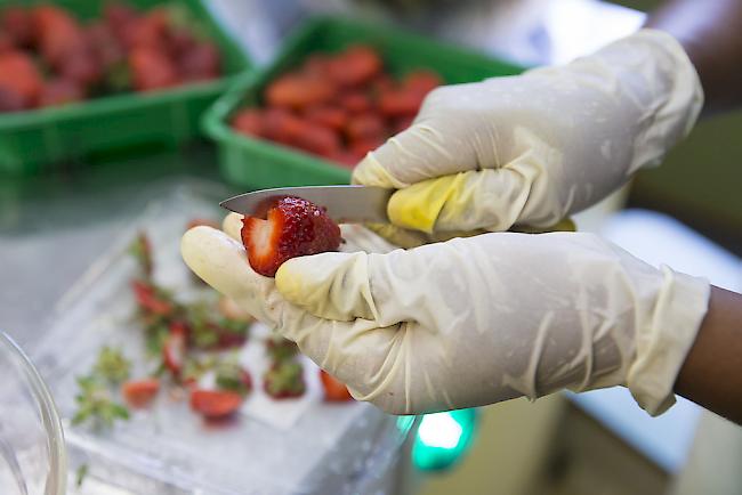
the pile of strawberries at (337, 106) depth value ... 34.1 inches
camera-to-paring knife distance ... 24.3 inches
